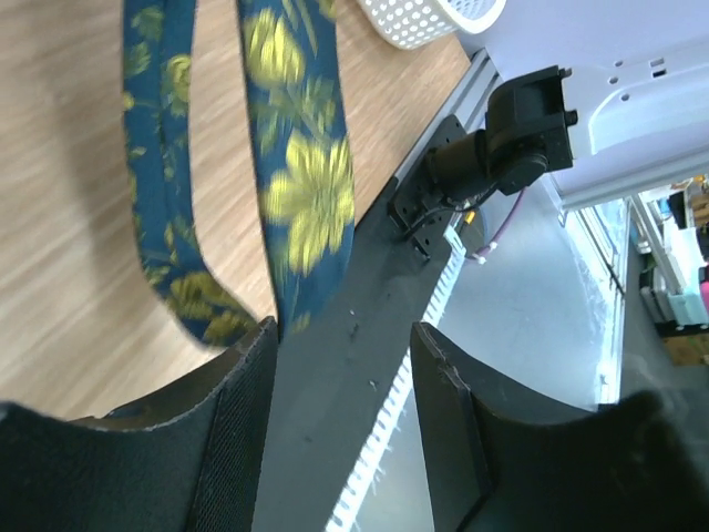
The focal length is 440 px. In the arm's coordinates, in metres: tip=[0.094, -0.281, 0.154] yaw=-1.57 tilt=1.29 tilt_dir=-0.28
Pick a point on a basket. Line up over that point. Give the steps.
Basket: at (410, 22)
Going straight down, the gripper lands at: (171, 354)
Gap right in the picture: about 0.176 m
Gap up in the picture: about 0.335 m
Picture right, in the arm's axes = (cos(yaw), sin(yaw)) = (cos(-1.57), sin(-1.57)) = (0.001, -1.000)
Picture up, in the arm's axes = (-sin(yaw), cos(yaw)) = (1.000, 0.001)
Move = gap right * picture right + gap up * picture up = 0.176 * (0.001, -1.000) + 0.335 * (1.000, 0.001) = (0.335, -0.176) m
Target = tip + move = (0.094, -0.281) + (0.335, -0.176) = (0.429, -0.457) m
Distance to move = sqrt(0.335^2 + (-0.176)^2) = 0.378 m
Already lined up (within 0.02 m)? 0.378 >= 0.02, so no
